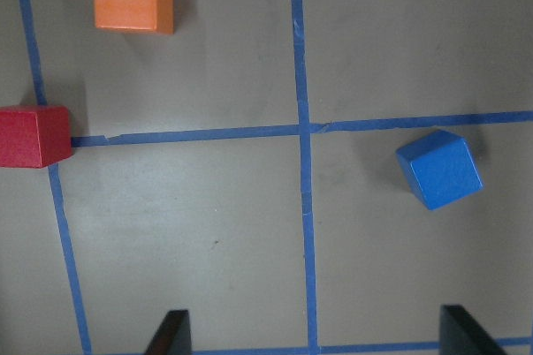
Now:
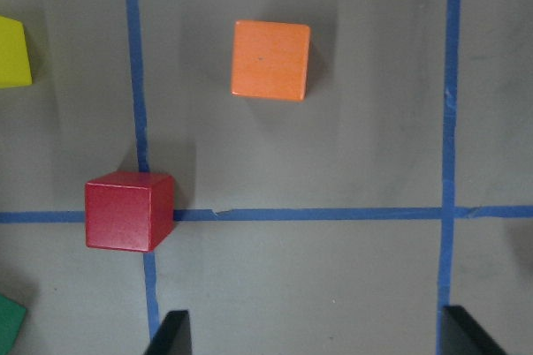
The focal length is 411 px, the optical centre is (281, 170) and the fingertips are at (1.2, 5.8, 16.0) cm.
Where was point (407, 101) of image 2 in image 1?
[261, 33]
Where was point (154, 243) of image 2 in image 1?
[48, 161]
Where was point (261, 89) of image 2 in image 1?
[120, 21]
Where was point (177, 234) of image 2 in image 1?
[77, 159]
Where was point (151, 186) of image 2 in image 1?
[38, 111]
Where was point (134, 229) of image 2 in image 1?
[28, 149]
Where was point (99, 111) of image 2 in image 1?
out of view
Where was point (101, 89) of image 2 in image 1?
out of view
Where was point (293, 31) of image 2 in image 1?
out of view
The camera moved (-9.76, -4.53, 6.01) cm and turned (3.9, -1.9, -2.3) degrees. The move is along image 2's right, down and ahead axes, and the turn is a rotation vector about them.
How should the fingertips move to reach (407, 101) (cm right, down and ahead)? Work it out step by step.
In image 1: (261, 33)
Lens distortion: small
With the camera's turn undone = (261, 33) rotated by (-3.9, 1.9, 2.3) degrees = (280, 63)
Shift in x = 280 - 407 = -127 px
Pixels from centre = 280 - 281 = -1 px
Depth = (focal length · move right - pixels from centre · move ahead) / shift = (411 · (-9.76) - (-1) · 6.01) / (-127) = (-4011.36 - (-6.01)) / (-127) = -4005.35 / (-127) = 31.5 cm
Right of the camera = (x - centre x) · depth / focal length = (407 - 281) · 31.5 / 411 = 9.7 cm
Down from the camera = (y - centre y) · depth / focal length = (101 - 170) · 31.5 / 411 = -5.3 cm
Offset = (right, down, depth) - fingertips = (9.7, -5.3, 31.5) - (1.2, 5.8, 16.0) = (8.5, -11.1, 15.5) cm
Would the fingertips close on that exact spot? no
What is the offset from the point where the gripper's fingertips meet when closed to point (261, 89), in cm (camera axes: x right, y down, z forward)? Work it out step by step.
In image 1: (120, 21)
Lens distortion: small
With the camera's turn undone = (120, 21) rotated by (-3.9, 1.9, 2.3) degrees = (144, 48)
Shift in x = 144 - 261 = -117 px
Pixels from centre = 144 - 281 = -137 px
Depth = (focal length · move right - pixels from centre · move ahead) / shift = (411 · (-9.76) - (-137) · 6.01) / (-117) = (-4011.36 - (-823.37)) / (-117) = -3187.99 / (-117) = 27.2 cm
Right of the camera = (x - centre x) · depth / focal length = (261 - 281) · 27.2 / 411 = -1.3 cm
Down from the camera = (y - centre y) · depth / focal length = (89 - 170) · 27.2 / 411 = -5.4 cm
Offset = (right, down, depth) - fingertips = (-1.3, -5.4, 27.2) - (1.2, 5.8, 16.0) = (-2.5, -11.2, 11.2) cm
Would the fingertips close on that exact spot? no
